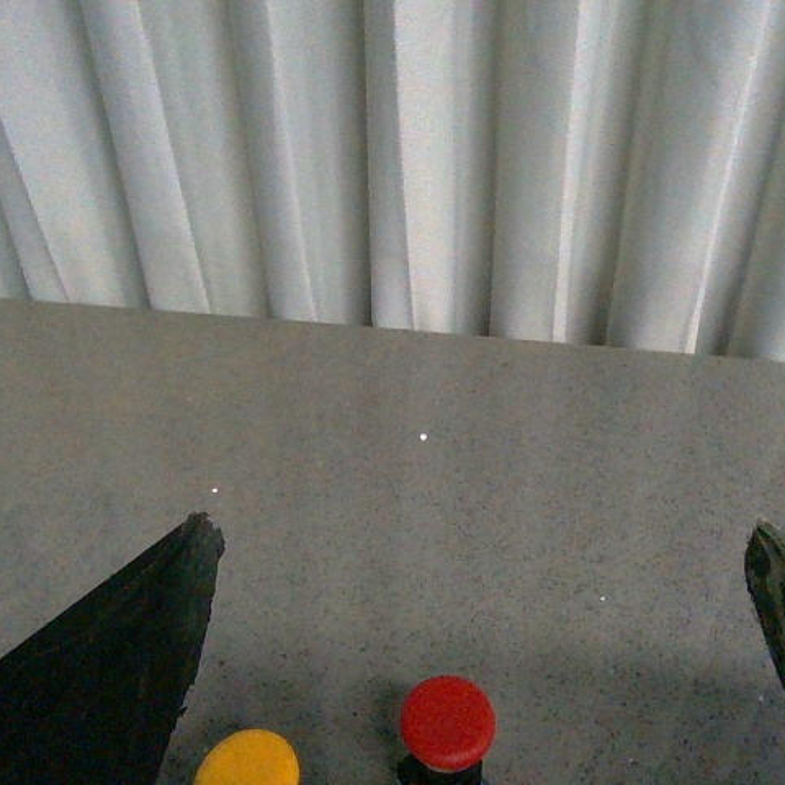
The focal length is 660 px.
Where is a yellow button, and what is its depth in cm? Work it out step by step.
Location: (251, 756)
Opposite edges: (206, 757), (295, 757)
Apparent size = 295 - 206 = 89 px
True size ≈ 3.4 cm
Depth = focal length * true size / apparent size = 660 * 3.4 / 89 = 25.2 cm
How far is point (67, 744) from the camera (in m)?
0.066
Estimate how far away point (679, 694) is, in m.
0.343
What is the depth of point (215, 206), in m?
0.691
